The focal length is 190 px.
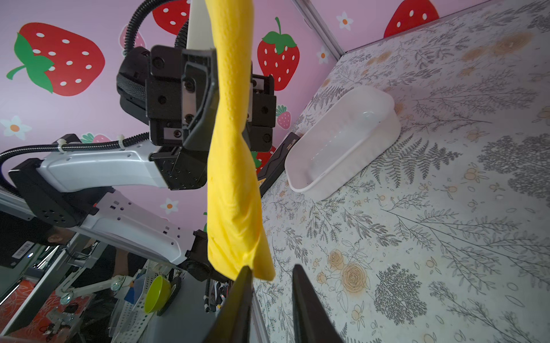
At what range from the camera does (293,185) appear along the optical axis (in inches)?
16.39

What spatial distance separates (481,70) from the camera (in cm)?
30.8

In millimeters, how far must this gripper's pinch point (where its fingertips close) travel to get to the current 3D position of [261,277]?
5

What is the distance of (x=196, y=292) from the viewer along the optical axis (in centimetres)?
61.1

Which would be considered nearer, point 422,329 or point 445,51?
point 422,329

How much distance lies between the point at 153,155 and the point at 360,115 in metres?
0.43

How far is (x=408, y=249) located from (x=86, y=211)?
0.50 metres

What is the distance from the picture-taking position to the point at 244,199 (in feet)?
0.28

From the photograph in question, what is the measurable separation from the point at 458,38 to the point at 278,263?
55.4cm

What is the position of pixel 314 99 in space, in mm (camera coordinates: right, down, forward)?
(160, -239, 718)

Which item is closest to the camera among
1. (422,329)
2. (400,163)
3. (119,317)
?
(422,329)

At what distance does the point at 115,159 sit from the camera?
26.5 centimetres

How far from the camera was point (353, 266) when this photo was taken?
297mm

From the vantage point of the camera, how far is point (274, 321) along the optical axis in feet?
1.15

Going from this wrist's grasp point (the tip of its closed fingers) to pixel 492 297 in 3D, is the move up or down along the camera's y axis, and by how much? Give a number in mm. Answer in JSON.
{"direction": "down", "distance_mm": 67}

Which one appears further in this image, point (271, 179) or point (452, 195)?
point (271, 179)

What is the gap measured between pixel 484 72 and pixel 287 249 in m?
0.45

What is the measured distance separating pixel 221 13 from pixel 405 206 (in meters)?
0.32

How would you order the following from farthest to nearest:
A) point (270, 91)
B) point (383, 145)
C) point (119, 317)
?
point (119, 317), point (383, 145), point (270, 91)

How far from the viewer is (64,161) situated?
27.0cm

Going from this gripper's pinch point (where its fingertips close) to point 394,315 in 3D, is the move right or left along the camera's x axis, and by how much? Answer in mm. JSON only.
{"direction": "right", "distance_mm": 148}

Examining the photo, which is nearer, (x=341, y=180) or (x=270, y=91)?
(x=270, y=91)

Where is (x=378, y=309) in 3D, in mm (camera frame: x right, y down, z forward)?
(136, 170, 245)

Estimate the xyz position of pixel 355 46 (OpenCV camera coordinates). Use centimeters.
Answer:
(30.8, -41.6, 70.5)

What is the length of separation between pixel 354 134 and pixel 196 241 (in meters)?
0.44

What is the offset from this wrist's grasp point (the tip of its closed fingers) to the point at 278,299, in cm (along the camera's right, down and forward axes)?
(1.4, 18.6, 27.3)

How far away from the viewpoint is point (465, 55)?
0.34 metres
